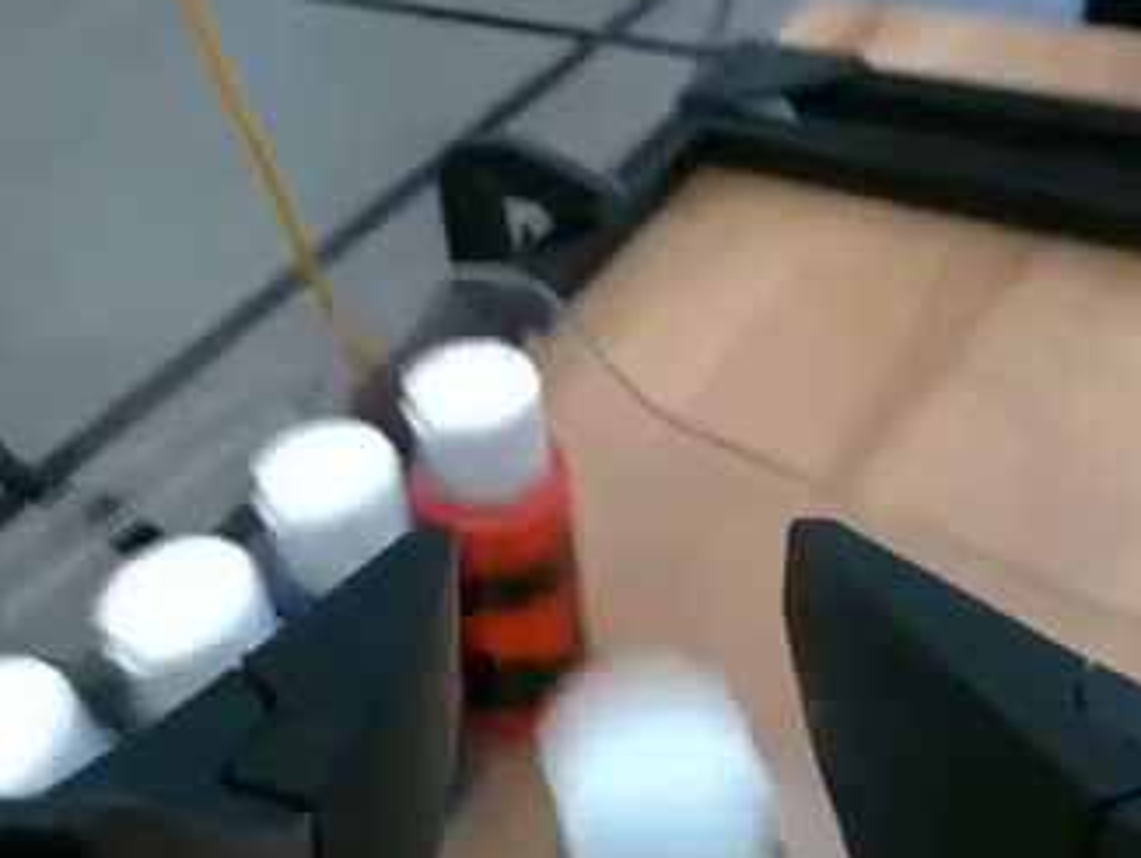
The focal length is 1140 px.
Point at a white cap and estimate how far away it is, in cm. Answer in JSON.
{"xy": [474, 383], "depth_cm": 21.0}
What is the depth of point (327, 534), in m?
0.193
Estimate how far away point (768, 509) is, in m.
0.310
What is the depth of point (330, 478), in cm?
19.5
